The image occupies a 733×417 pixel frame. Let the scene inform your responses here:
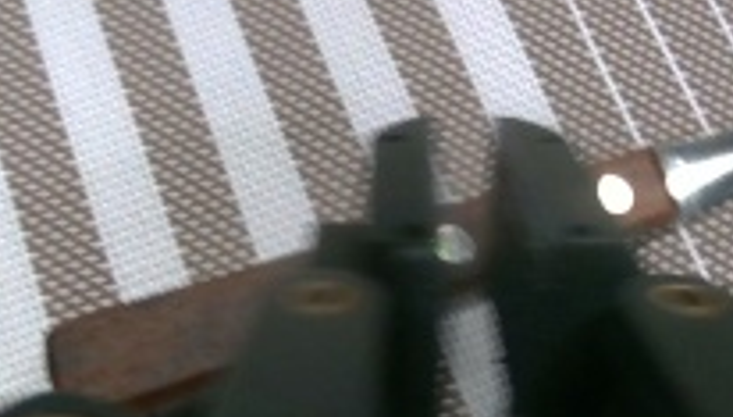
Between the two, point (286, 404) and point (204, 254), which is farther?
point (204, 254)

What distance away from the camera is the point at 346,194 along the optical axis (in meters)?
0.125

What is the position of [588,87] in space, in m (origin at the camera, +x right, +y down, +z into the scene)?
(0.038, -0.021, 0.133)

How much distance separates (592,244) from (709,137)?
2.44 inches

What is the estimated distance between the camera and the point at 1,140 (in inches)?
5.00

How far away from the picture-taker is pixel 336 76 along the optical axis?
0.132m

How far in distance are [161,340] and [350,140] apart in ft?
0.161

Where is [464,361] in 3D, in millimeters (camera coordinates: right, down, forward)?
(15, 23, 116)

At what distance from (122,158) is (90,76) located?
0.016 metres

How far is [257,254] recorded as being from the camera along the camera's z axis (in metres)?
0.122

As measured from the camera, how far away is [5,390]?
0.114m

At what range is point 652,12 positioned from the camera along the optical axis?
13.8cm

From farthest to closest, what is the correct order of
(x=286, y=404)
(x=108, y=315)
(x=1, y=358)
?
(x=1, y=358), (x=108, y=315), (x=286, y=404)

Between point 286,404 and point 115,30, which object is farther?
point 115,30

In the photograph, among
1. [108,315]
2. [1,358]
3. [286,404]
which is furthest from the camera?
[1,358]

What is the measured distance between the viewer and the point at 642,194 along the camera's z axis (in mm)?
104

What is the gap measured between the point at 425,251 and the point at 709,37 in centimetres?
8.3

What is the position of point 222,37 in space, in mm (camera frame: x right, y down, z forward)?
(-24, -29, 134)

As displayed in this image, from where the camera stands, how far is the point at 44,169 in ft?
0.412

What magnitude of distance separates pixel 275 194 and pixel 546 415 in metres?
0.058

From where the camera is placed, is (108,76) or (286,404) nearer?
(286,404)

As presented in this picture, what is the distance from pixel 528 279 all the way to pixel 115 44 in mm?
84

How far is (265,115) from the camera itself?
0.425 ft
